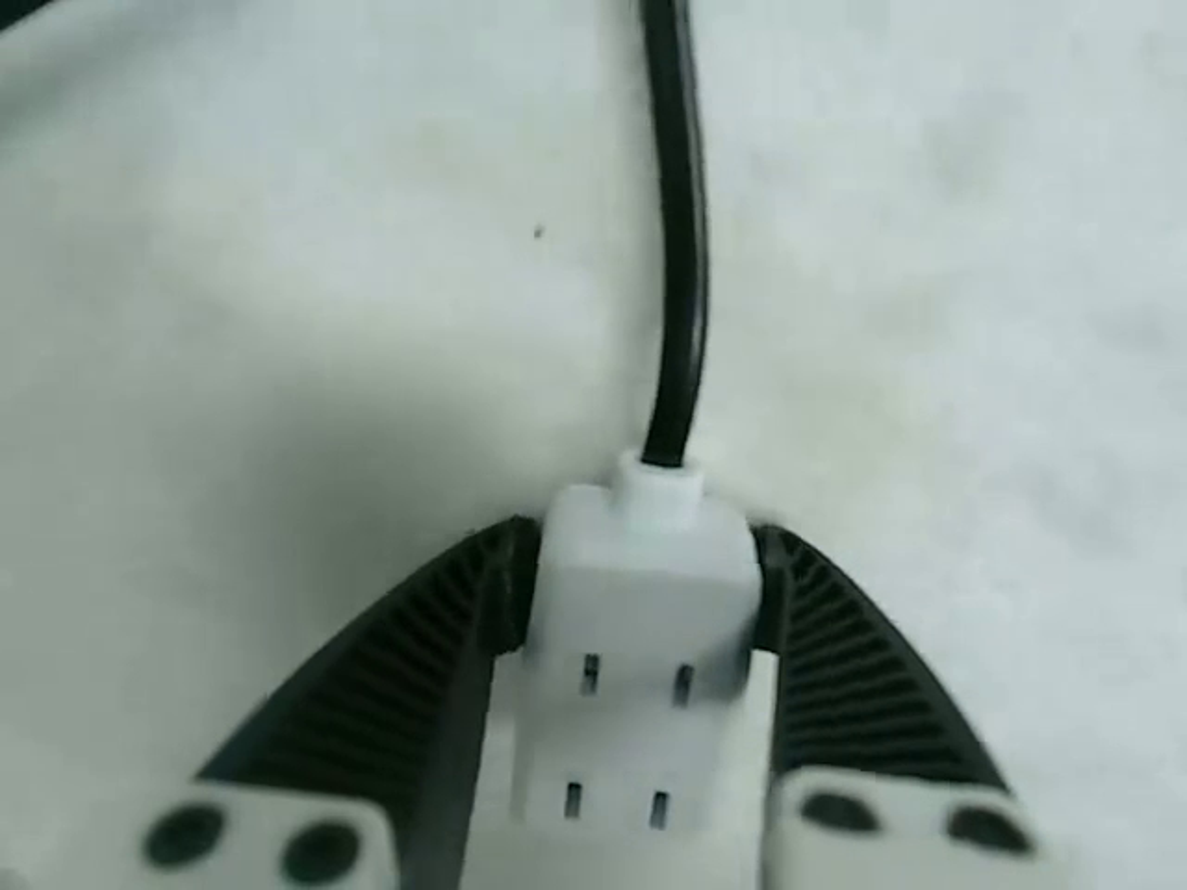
**Give me the longest visible dimension of the white plug seen at (650, 584). (in m) Round it. Answer in JSON.**
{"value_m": 0.06}

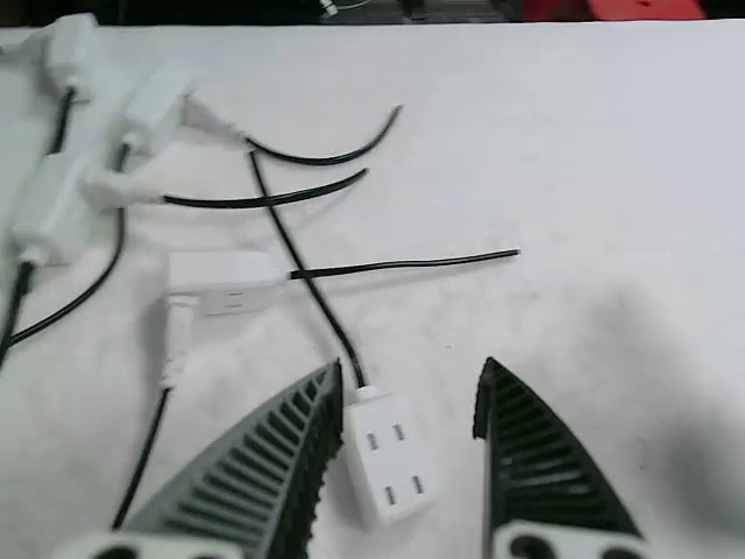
**Give me the longest visible dimension of the plug seen at (394, 482). (in m) Round it. Answer in JSON.**
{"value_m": 0.05}

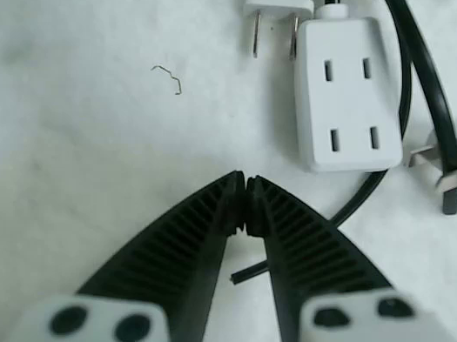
**Give me the longest visible dimension of the white rectangular plastic outlet socket. (in m) Round it. Answer in JSON.**
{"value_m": 0.05}

